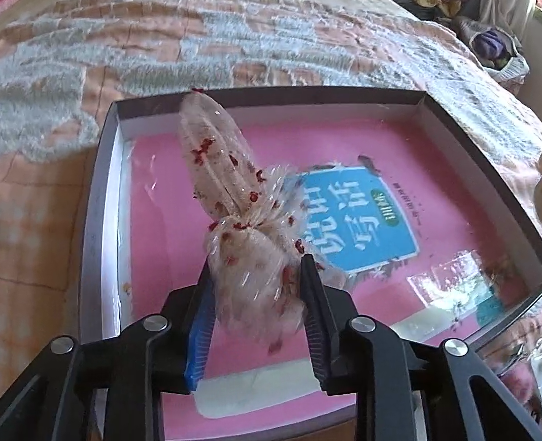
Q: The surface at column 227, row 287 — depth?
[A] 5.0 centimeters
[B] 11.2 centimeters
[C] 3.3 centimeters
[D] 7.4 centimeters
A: B
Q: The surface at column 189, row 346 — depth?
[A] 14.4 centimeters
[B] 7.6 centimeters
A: B
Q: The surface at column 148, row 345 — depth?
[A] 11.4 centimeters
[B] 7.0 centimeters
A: B
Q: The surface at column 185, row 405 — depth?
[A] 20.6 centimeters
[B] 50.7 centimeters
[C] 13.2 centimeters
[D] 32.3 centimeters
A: C
